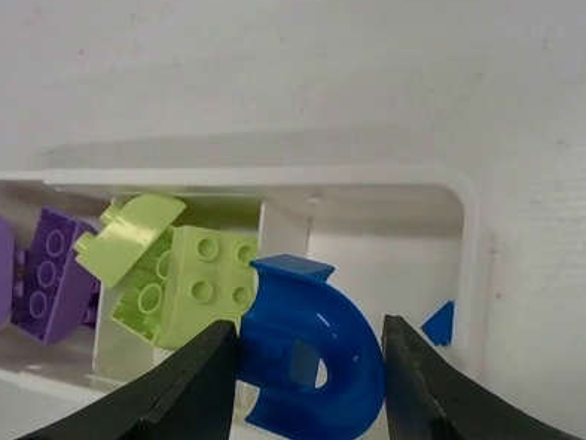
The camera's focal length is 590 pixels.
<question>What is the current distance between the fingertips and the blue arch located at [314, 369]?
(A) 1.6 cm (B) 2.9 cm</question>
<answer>A</answer>
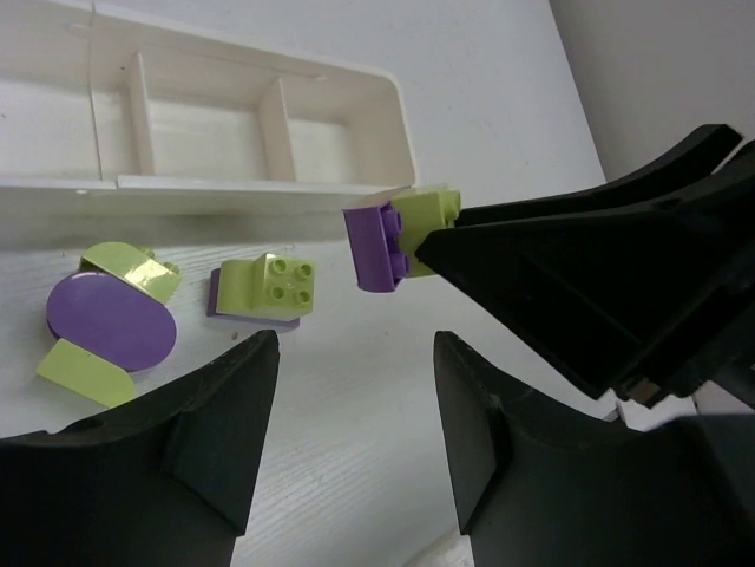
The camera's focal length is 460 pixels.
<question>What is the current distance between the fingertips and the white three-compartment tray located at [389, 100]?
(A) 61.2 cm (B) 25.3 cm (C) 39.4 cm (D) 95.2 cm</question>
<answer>B</answer>
